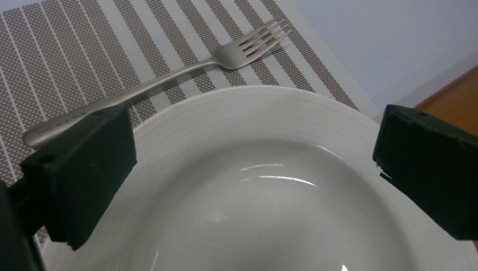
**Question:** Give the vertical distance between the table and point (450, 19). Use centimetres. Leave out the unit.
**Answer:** 0.0

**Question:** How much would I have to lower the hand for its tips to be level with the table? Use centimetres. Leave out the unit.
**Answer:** 5.9

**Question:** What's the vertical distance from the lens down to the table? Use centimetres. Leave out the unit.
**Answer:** 15.6

